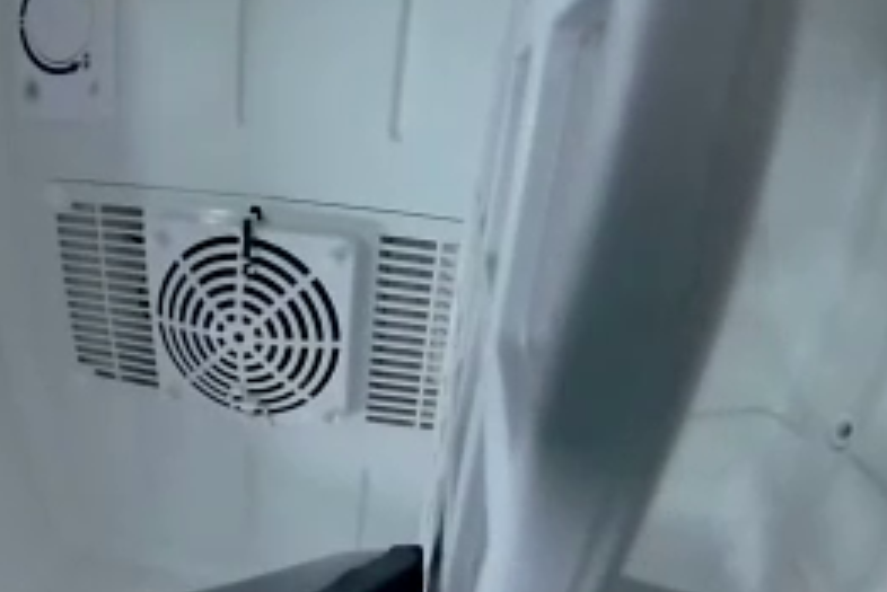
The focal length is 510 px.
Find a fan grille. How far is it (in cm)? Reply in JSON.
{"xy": [248, 323], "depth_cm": 20.2}
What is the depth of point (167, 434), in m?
0.231
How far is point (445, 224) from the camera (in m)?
0.187
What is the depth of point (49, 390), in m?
0.224
